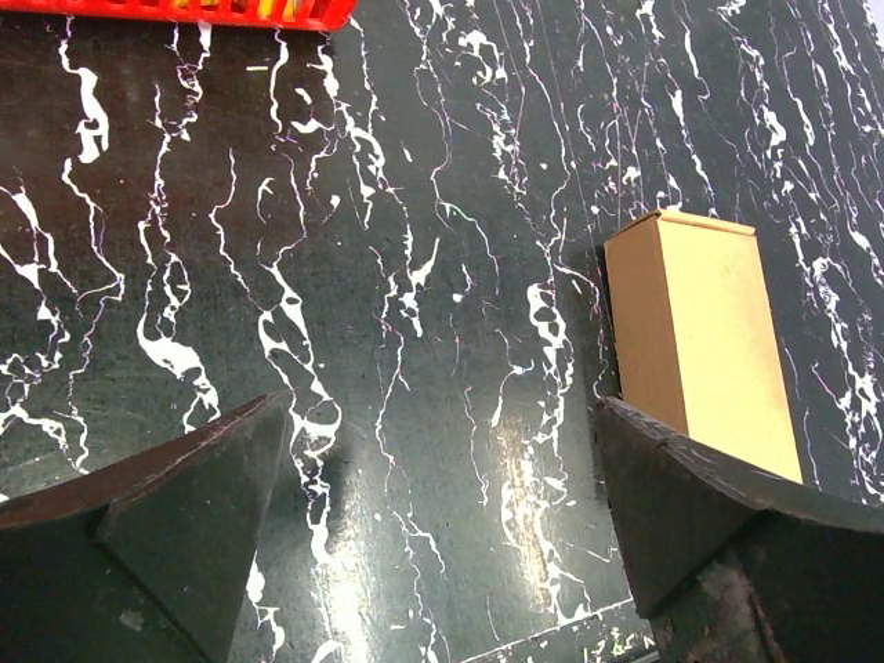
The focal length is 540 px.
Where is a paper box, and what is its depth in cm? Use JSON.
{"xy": [698, 339], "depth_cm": 32.6}
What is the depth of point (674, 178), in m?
0.431
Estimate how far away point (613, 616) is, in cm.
32.0
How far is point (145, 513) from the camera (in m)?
0.080
